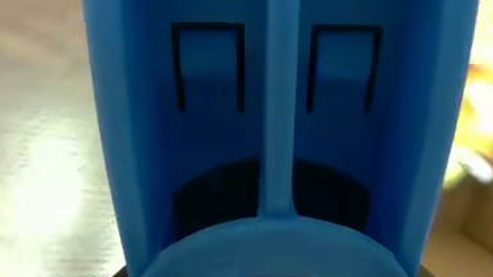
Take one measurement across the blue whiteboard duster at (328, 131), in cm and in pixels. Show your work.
Real size ≈ 5.1 cm
Edge pixels: (101, 131), (453, 131)
Size in the image = 453 - 101 = 352 px
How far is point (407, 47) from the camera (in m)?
0.066
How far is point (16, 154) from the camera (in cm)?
23.6
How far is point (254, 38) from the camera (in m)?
0.064
